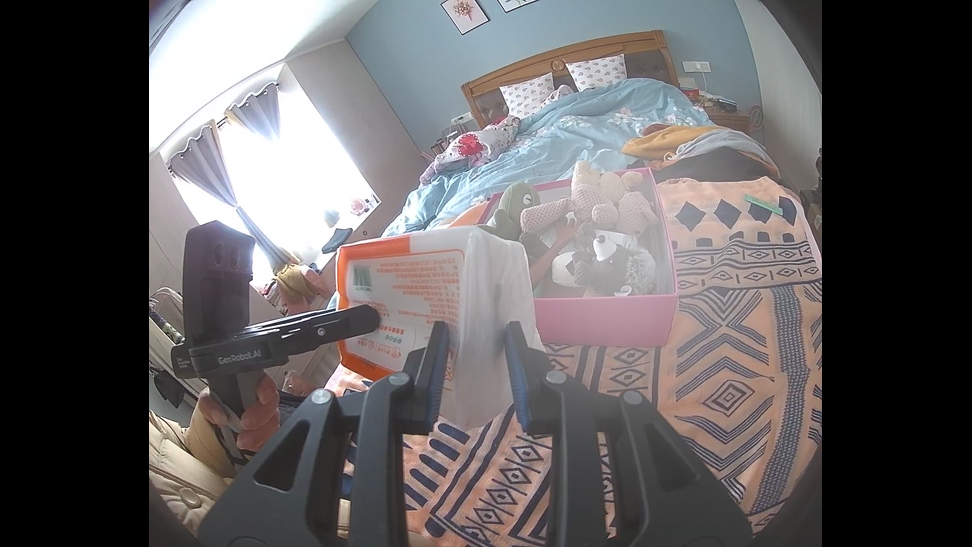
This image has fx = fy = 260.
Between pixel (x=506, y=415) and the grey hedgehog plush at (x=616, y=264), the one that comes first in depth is the grey hedgehog plush at (x=616, y=264).
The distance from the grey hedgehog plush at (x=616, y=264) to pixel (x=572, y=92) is 157.6cm.
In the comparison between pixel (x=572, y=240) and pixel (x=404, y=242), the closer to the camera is pixel (x=404, y=242).
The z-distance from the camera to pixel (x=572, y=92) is 127.9cm.
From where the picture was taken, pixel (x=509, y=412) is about 29.1cm away.
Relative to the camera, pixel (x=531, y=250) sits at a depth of 30.8cm.
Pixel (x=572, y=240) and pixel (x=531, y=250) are 5.6cm apart.
